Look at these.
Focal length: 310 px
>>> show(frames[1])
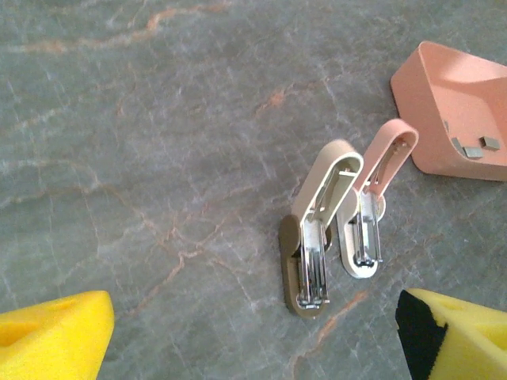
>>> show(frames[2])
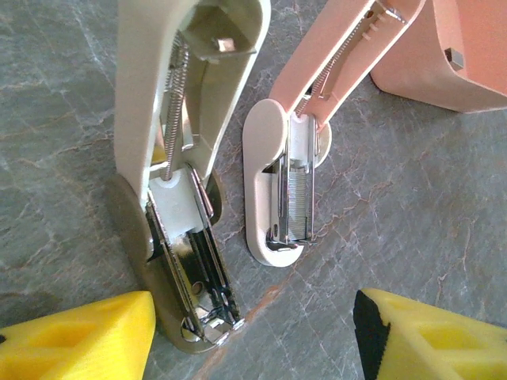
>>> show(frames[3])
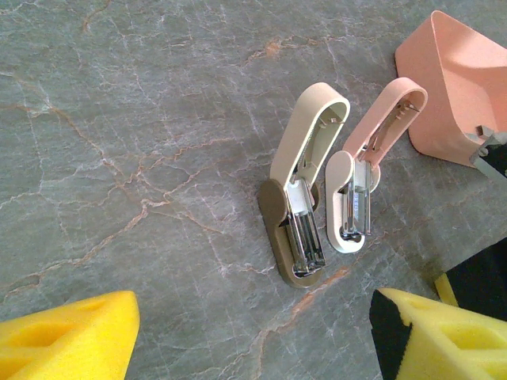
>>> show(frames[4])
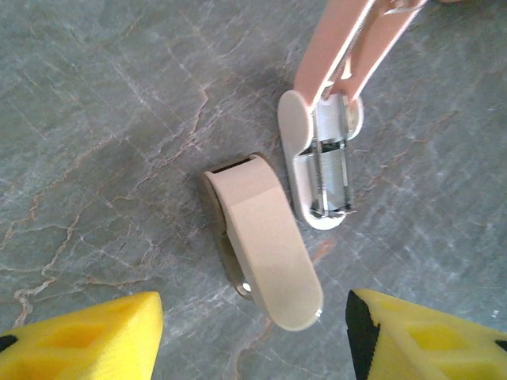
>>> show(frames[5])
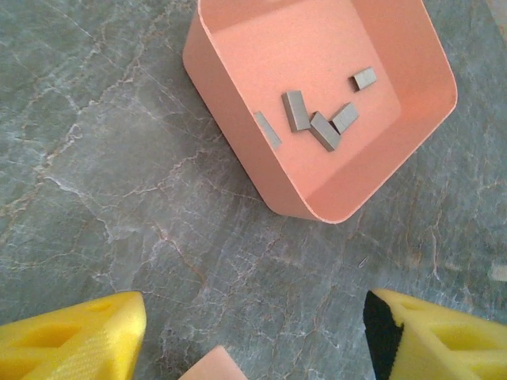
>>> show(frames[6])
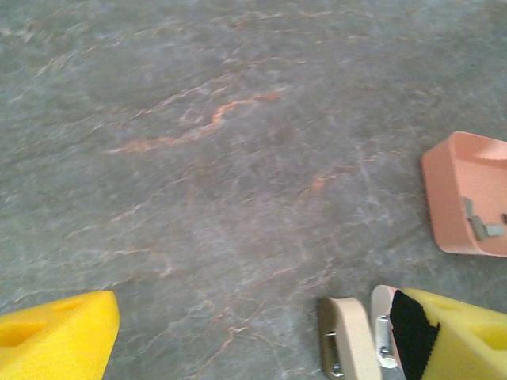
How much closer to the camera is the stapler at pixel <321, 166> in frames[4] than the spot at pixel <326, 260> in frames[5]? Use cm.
7.3
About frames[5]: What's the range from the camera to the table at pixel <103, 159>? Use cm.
14.7
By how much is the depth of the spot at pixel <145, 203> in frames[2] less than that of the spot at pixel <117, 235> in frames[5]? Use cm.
6.5
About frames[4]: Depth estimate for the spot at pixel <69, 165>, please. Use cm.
11.7
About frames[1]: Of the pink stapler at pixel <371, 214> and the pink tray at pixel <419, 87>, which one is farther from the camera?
pink tray
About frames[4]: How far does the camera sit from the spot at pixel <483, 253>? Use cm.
20.5
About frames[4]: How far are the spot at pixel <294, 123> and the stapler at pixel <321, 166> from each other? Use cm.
2.2
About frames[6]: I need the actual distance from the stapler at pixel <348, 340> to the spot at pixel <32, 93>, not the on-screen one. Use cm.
30.2
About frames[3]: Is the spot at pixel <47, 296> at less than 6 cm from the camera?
No.
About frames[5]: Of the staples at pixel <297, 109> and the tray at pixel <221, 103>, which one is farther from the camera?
staples
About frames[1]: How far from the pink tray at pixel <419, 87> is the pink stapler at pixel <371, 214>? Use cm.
14.5
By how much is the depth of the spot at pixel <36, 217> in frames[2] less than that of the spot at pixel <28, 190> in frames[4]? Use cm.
2.6
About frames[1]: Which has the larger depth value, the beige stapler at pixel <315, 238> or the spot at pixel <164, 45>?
spot at pixel <164, 45>
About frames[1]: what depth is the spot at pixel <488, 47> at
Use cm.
46.1
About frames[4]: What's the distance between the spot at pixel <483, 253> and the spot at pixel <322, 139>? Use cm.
15.8
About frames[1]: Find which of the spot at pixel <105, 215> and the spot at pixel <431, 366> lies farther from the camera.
spot at pixel <105, 215>
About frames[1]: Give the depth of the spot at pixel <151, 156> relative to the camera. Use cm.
20.3
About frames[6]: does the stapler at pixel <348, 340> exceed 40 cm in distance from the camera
No.
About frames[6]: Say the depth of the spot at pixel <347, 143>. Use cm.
32.9
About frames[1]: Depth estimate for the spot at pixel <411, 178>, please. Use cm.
29.2
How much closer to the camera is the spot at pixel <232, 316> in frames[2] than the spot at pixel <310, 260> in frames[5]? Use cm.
9.8
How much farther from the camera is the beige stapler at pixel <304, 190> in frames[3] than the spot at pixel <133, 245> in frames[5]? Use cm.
3.0
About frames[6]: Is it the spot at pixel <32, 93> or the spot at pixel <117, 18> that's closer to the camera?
spot at pixel <32, 93>
